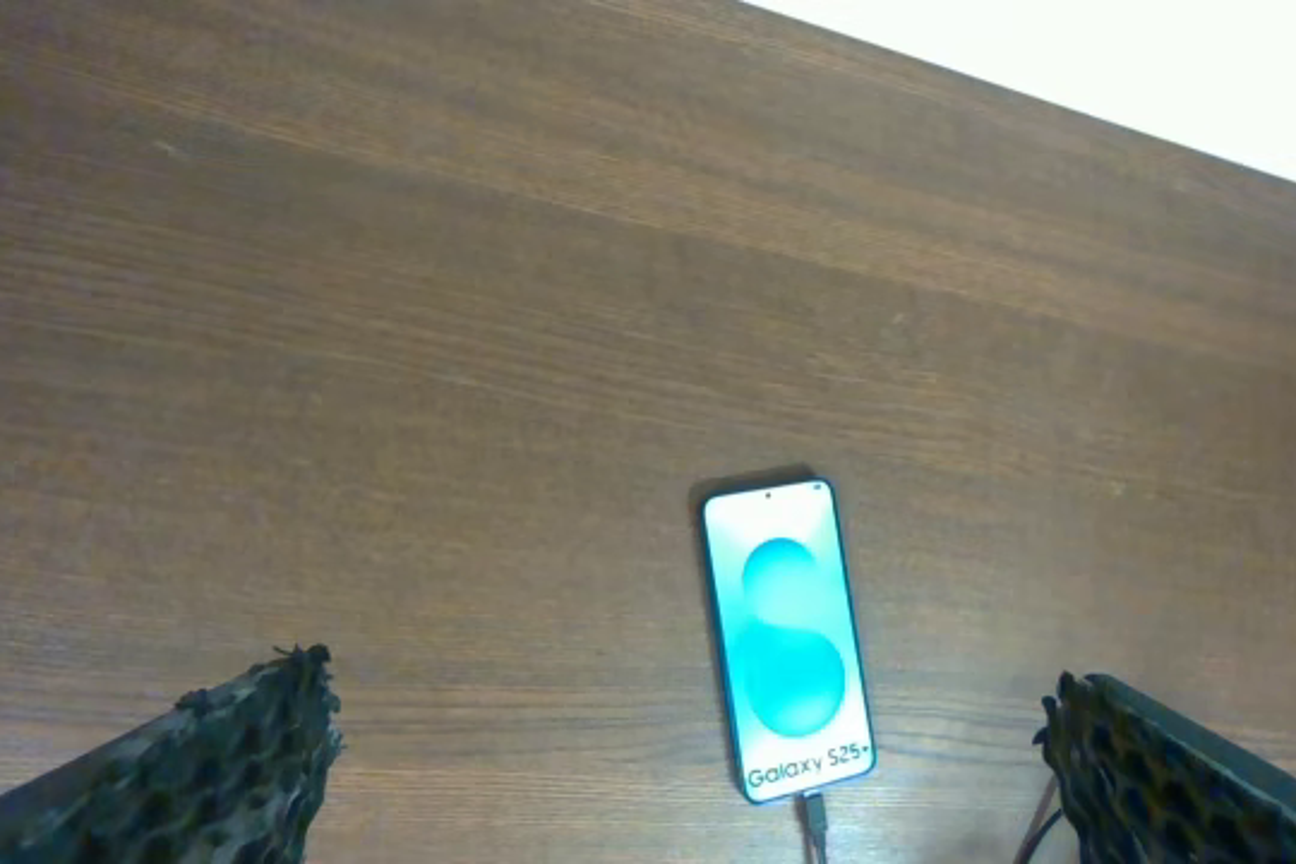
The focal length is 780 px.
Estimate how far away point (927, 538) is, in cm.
44.6
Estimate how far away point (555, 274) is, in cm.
39.9
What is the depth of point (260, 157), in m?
0.36
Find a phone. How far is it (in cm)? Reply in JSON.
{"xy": [793, 680], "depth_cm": 40.3}
